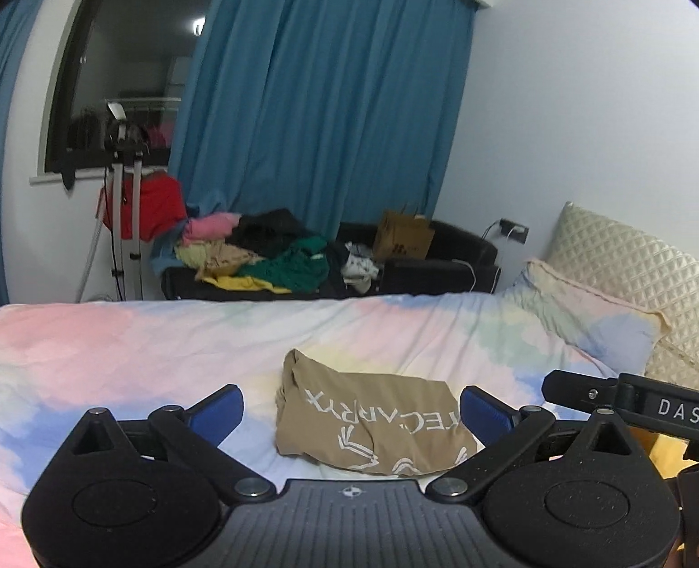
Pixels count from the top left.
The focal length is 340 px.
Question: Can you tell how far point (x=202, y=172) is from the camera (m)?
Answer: Approximately 1.427 metres.

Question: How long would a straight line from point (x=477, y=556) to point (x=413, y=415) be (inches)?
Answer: Somewhere around 19.2 inches.

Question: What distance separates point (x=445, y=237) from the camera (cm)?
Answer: Maybe 182.6 centimetres.

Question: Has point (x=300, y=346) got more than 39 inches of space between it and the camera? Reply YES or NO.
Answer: NO

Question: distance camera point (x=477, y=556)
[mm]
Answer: 41 millimetres from the camera.

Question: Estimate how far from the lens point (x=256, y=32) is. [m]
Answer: About 1.247 metres.

